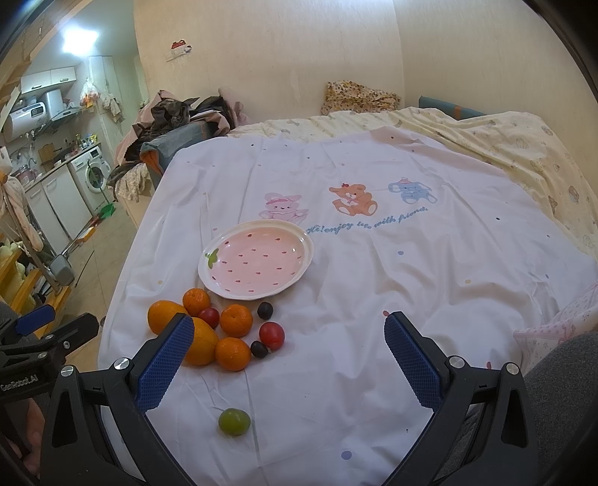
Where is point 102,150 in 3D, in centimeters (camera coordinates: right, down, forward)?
(-243.1, -127.6, 204.5)

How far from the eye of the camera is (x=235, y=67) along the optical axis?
4.145 feet

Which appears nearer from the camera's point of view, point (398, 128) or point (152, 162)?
point (152, 162)

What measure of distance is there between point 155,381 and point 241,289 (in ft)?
0.964

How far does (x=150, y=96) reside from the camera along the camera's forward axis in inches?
50.42

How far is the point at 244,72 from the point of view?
129.5 centimetres

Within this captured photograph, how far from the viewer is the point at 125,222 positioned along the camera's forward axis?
1.764 metres

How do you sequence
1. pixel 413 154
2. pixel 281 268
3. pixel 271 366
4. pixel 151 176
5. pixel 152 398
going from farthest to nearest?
pixel 413 154, pixel 151 176, pixel 281 268, pixel 271 366, pixel 152 398

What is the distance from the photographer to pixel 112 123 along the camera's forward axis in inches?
81.47

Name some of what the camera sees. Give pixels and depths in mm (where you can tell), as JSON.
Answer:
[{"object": "sheet", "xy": [411, 262], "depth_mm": 339}, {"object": "yellow patterned blanket", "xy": [523, 150]}, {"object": "green fruit", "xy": [234, 421], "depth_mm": 174}, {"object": "pink strawberry-pattern plate", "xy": [305, 262], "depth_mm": 367}]

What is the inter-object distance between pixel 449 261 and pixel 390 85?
181.1cm

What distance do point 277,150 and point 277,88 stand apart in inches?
40.00

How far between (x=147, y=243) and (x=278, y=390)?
0.419 m

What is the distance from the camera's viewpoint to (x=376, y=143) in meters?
0.804

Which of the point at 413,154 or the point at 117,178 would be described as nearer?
the point at 413,154

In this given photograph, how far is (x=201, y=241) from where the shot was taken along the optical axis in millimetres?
455

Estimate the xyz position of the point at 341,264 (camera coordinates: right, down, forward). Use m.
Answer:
(0.085, 0.025, 0.369)

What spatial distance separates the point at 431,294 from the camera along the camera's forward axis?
0.945 feet
